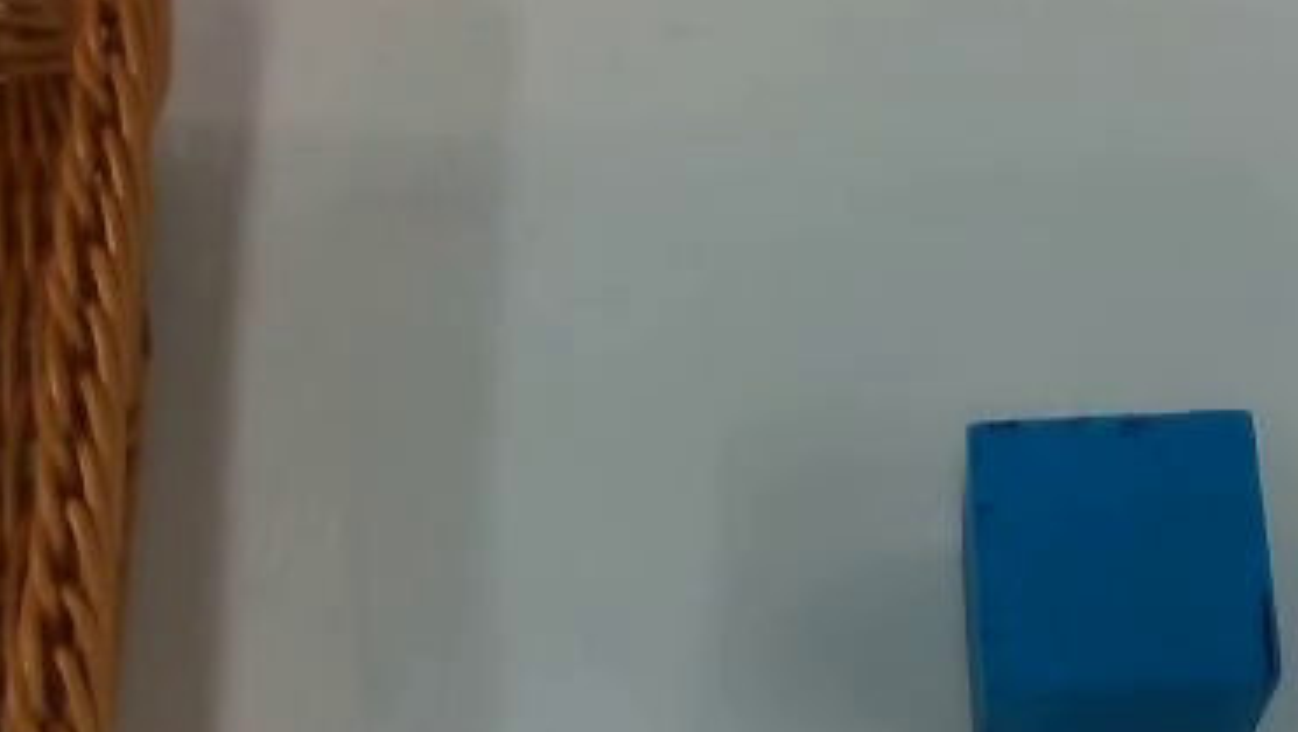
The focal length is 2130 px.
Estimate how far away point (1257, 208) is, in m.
0.440
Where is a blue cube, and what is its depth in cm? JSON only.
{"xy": [1121, 590], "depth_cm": 35.0}
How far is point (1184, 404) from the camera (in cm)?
42.2
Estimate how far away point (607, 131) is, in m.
0.449
